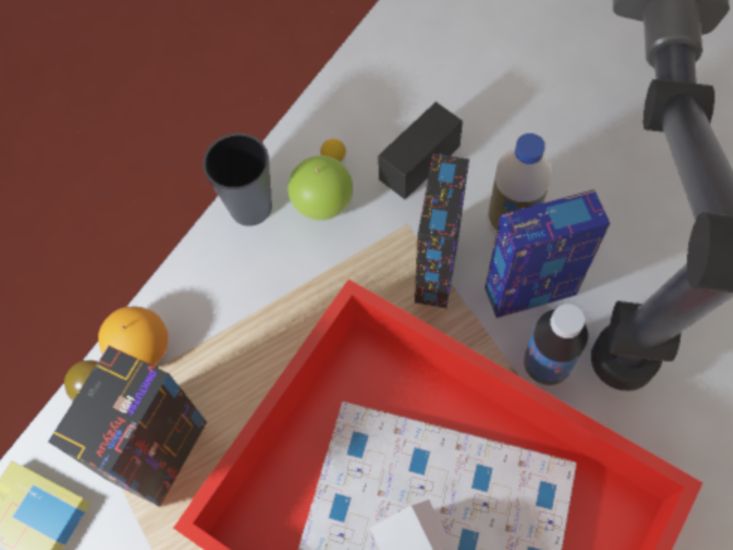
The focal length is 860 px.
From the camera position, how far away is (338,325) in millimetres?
919

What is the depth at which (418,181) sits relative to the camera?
3.368 feet

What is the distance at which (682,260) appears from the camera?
99.0 cm

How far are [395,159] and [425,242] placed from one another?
0.190 meters

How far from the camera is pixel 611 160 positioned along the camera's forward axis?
41.26 inches

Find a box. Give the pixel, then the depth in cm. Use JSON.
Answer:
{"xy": [27, 517], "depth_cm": 86.9}

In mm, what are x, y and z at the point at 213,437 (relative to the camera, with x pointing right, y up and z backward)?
(-163, -172, -923)

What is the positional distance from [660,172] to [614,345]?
29.2cm

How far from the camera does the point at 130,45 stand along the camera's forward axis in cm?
232.2

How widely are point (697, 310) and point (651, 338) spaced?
0.419ft

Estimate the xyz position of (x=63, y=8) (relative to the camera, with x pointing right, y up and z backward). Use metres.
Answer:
(-0.840, 0.741, -2.384)

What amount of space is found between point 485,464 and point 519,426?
0.203 feet

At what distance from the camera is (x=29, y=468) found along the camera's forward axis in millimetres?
917

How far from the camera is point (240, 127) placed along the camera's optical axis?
2200 millimetres

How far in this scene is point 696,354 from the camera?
943 mm
